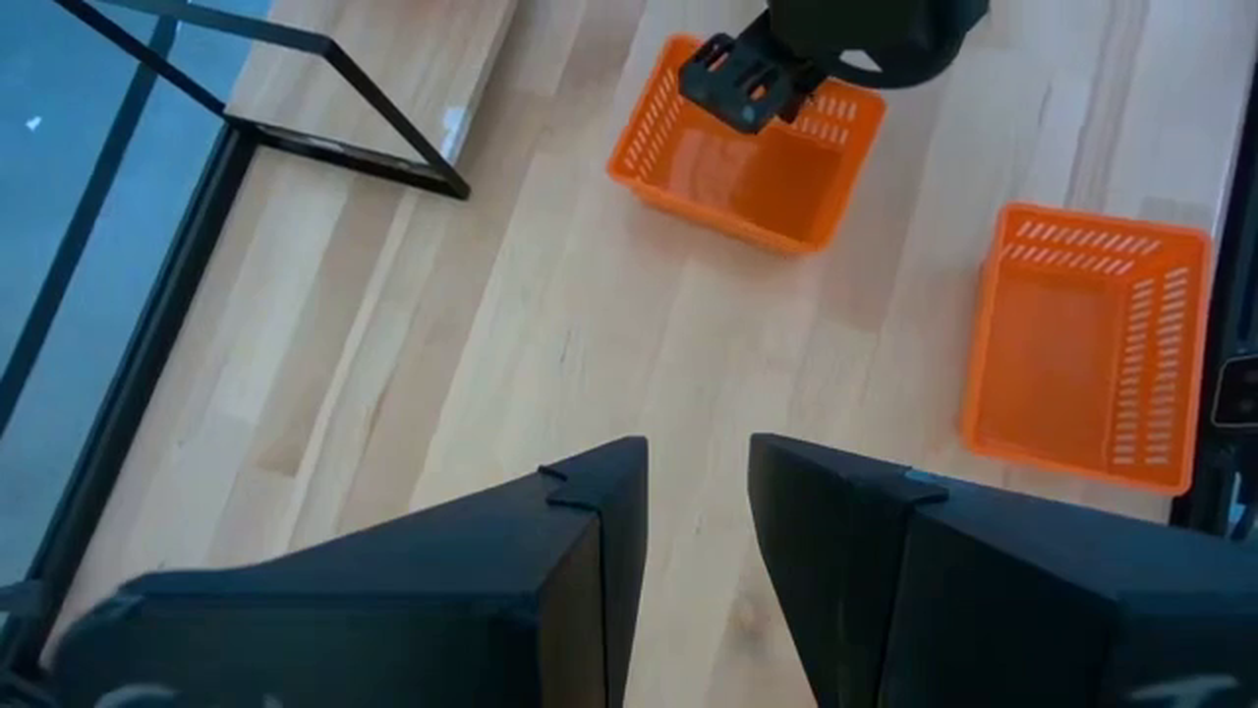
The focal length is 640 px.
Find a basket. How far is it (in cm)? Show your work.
Pixel: (1089, 331)
Endpoints: (1072, 471), (1109, 220)
Size in pixels = √((1109 - 1072)² + (471 - 220)²) = 254 px
Actual size ≈ 16.4 cm
Depth = focal length × actual size / size in pixels = 640 × 16.4 / 254 = 41.3 cm
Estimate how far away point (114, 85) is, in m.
1.511
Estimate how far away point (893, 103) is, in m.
0.500
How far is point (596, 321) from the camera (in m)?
0.479
